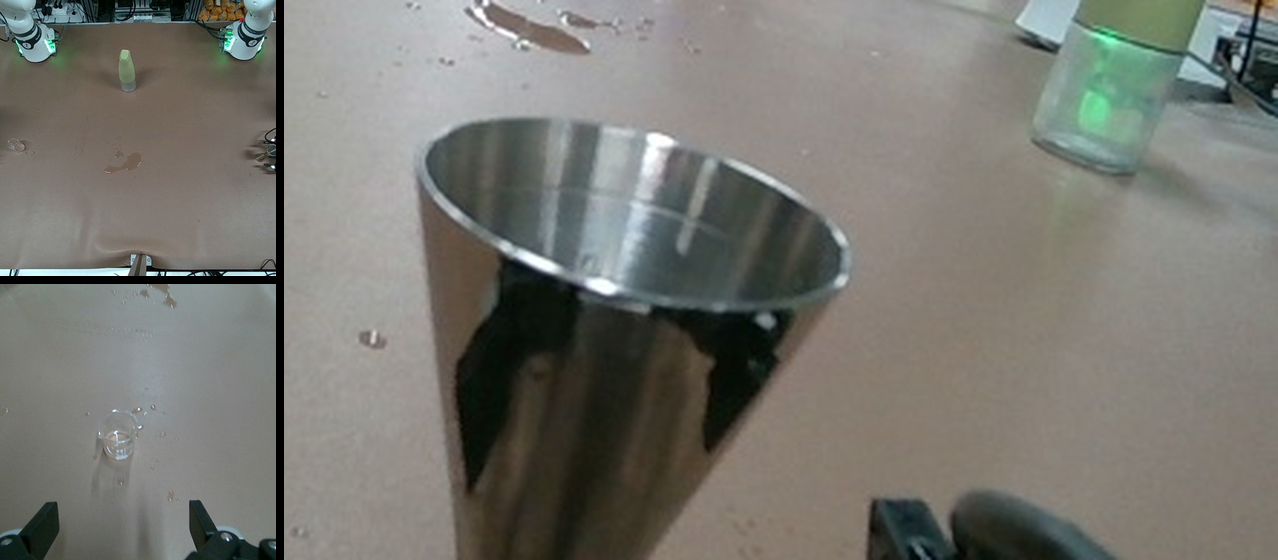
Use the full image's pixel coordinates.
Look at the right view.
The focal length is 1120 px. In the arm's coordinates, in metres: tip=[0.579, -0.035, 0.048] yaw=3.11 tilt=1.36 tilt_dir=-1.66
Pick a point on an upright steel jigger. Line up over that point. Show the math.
Upright steel jigger: at (601, 408)
Spot straight below the gripper: (547, 553)
Gap right in the picture ~ -0.003 m
Gap up in the picture ~ -0.045 m (as if seen from straight overhead; perspective puts the point's pixel above the landing spot)
Picture right, in the arm's axes = (cos(yaw), sin(yaw)) = (cos(3.11), sin(3.11)) = (-1.000, 0.032)
Picture up, in the arm's axes = (-sin(yaw), cos(yaw)) = (-0.032, -1.000)
Move = gap right * picture right + gap up * picture up = -0.003 * (-1.000, 0.032) + (-0.045) * (-0.032, -1.000) = (0.004, 0.045) m
Target = tip + move = (0.579, -0.035) + (0.004, 0.045) = (0.583, 0.010) m
Length of the move = sqrt(0.004**2 + 0.045**2) = 0.045 m
Already lined up (within 0.02 m)? 0.045 >= 0.02, so no
